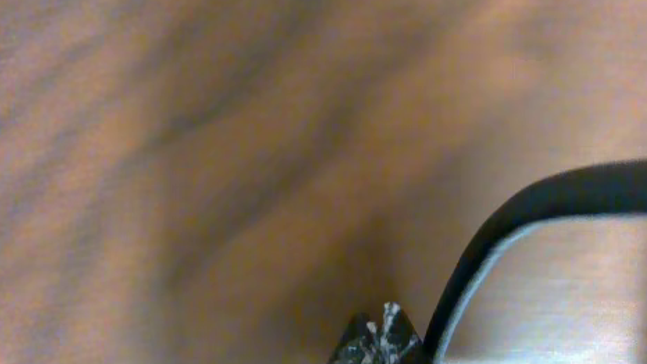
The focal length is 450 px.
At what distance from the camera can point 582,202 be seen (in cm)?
9.4

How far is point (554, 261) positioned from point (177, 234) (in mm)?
84

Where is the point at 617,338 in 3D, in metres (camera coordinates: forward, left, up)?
(0.094, -0.066, -0.035)

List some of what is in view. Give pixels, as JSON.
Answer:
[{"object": "black cable", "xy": [593, 189]}]

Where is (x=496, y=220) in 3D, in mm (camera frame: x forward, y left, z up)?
(96, -38, -8)

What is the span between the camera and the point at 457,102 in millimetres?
96

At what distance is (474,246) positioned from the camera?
0.318 feet

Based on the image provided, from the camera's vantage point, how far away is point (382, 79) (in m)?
0.098

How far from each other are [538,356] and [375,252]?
4.4cm

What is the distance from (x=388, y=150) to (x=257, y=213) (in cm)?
3.2

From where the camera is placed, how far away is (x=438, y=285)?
98mm

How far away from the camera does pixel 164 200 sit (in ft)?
0.337

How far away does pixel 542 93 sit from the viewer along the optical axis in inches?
3.73

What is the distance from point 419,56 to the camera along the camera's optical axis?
9.7 centimetres
